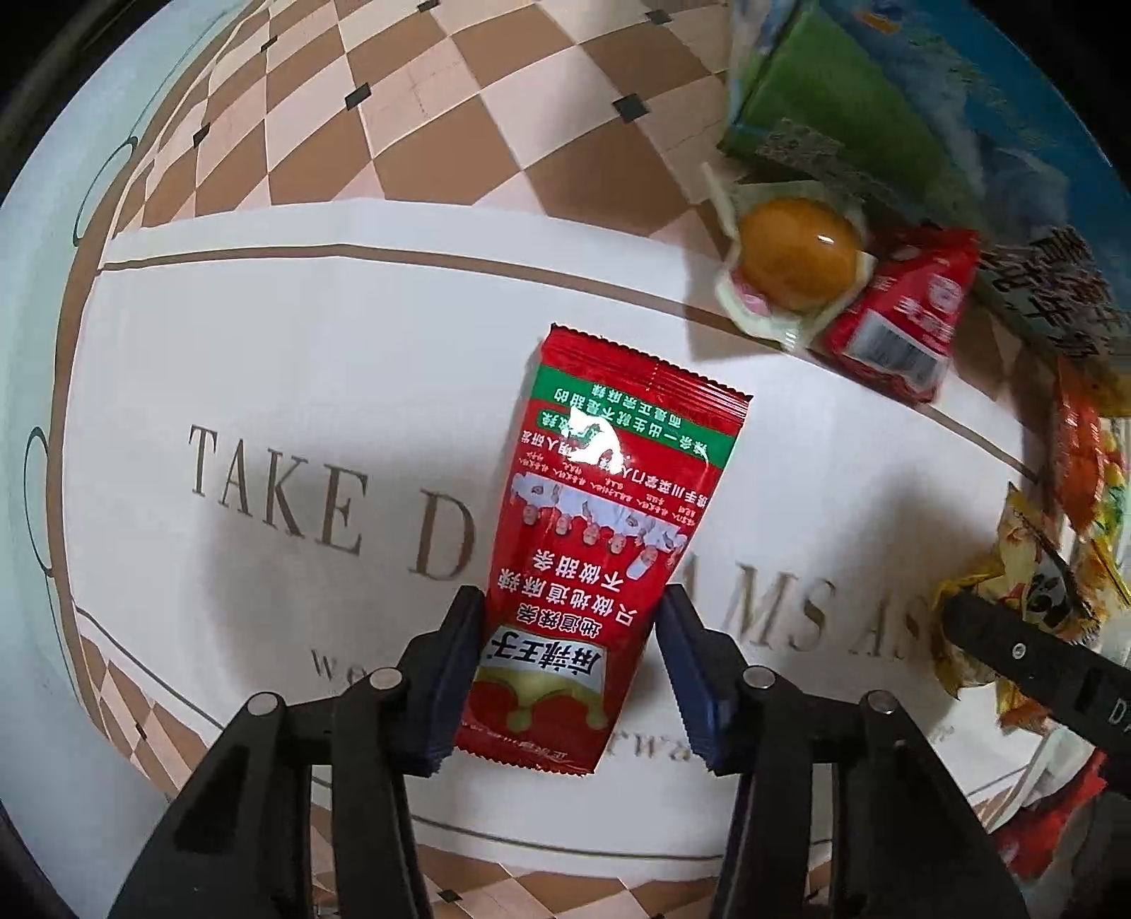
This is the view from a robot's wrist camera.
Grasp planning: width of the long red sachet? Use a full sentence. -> The physical width of the long red sachet comes out to 4.3 cm.
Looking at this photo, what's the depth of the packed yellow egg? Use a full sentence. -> The z-distance from the camera to the packed yellow egg is 10.2 cm.
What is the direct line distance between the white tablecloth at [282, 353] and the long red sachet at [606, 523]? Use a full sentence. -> The distance from the white tablecloth to the long red sachet is 11.6 cm.
